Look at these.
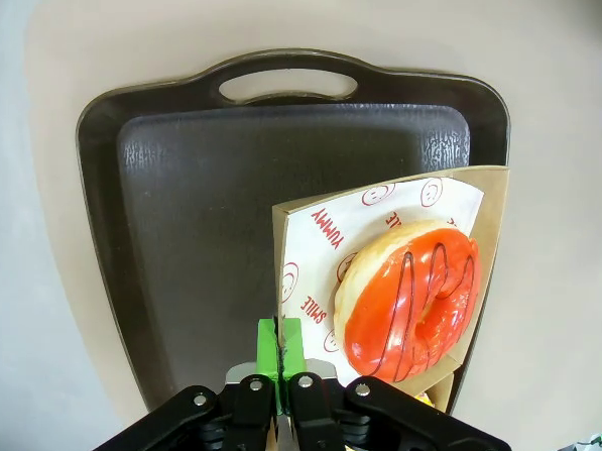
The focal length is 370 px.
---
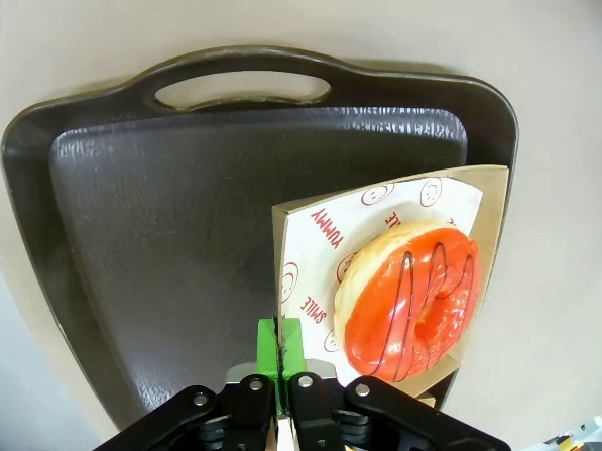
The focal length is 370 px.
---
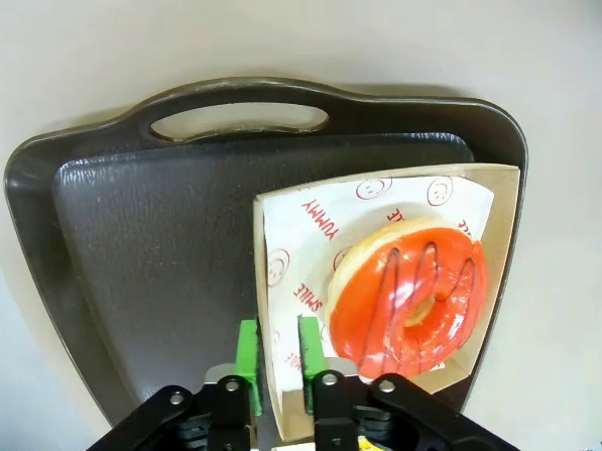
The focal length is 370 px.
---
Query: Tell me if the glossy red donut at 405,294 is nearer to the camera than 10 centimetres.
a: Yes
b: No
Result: b
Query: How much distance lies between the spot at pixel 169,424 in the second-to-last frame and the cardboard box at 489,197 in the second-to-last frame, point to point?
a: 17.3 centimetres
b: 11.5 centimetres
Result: a
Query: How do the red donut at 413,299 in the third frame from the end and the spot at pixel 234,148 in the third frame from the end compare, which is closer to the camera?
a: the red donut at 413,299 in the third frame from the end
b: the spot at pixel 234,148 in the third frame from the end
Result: a
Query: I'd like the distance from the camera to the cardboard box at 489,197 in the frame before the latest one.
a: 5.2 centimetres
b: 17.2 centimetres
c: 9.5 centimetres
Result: b
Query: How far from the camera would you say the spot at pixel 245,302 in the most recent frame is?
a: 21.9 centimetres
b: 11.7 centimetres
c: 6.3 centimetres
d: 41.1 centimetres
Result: a
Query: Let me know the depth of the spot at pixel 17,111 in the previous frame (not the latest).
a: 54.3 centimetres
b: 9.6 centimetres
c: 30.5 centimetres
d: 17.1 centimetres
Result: d
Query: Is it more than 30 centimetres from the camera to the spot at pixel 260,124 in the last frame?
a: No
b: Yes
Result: a
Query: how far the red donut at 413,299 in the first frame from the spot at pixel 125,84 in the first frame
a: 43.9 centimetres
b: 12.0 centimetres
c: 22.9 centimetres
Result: c
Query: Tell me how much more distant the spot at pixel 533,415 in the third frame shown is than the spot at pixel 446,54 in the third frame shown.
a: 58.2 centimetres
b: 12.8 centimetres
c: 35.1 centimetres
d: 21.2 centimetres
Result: b
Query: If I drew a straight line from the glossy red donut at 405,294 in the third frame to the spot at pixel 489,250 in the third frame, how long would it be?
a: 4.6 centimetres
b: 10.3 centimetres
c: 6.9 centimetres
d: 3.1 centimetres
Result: c
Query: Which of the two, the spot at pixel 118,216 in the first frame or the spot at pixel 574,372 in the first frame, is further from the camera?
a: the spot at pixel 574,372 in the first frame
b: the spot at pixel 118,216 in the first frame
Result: a
